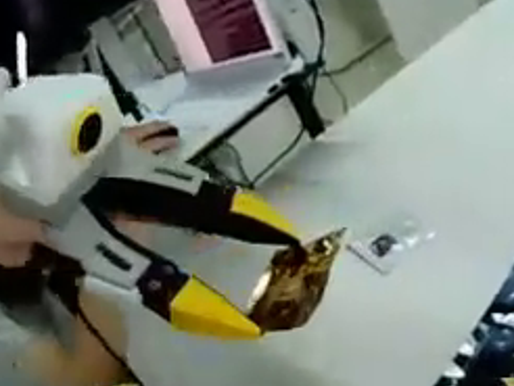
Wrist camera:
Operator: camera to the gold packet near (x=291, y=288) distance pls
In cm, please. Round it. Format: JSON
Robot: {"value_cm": 23}
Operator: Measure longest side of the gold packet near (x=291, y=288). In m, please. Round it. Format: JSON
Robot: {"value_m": 0.05}
